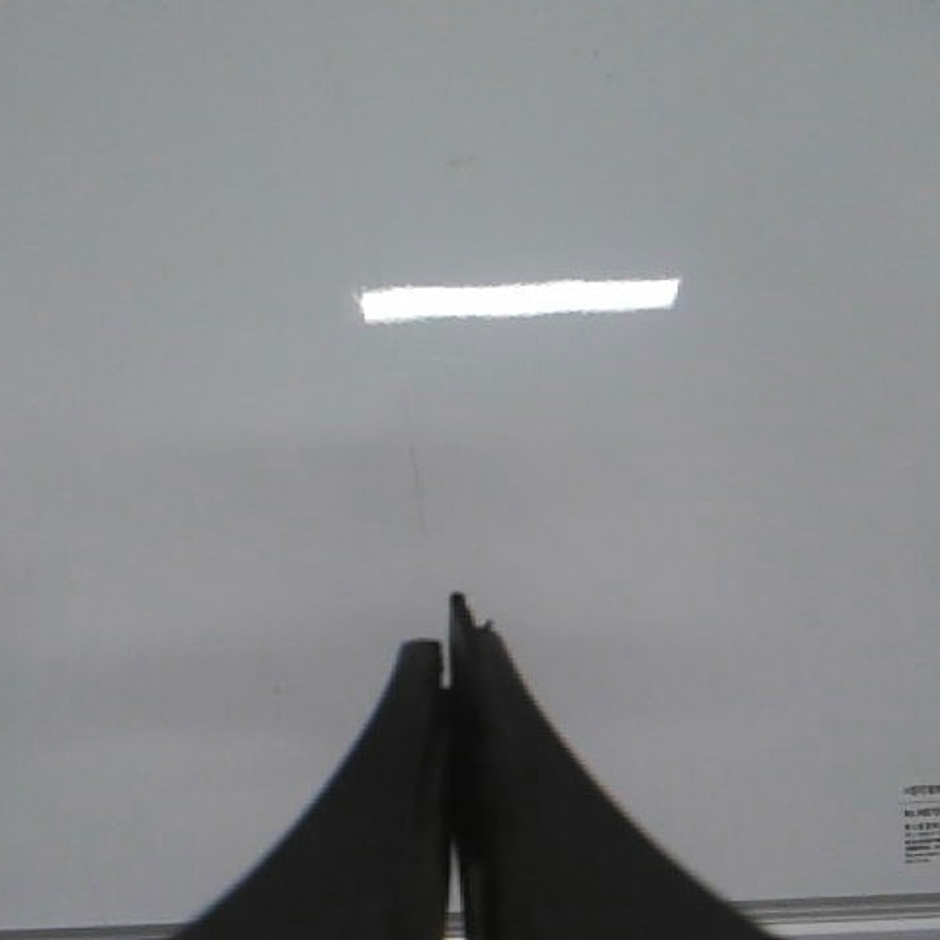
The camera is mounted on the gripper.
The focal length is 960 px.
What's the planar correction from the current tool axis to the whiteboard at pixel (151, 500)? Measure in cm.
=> 9.7 cm to the left, 5.4 cm down
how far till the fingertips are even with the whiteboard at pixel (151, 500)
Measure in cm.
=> 18.7 cm
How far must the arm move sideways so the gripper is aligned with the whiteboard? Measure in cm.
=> 9.7 cm to the left
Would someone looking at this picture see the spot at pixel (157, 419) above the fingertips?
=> yes
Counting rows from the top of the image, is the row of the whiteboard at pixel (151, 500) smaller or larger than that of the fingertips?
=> smaller
